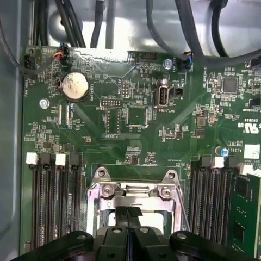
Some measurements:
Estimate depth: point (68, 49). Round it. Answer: 17 cm
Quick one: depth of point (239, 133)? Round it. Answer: 18 cm
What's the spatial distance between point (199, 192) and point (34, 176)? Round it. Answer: 13 cm
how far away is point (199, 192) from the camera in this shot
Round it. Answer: 18 cm
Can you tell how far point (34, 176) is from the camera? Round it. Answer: 16 cm
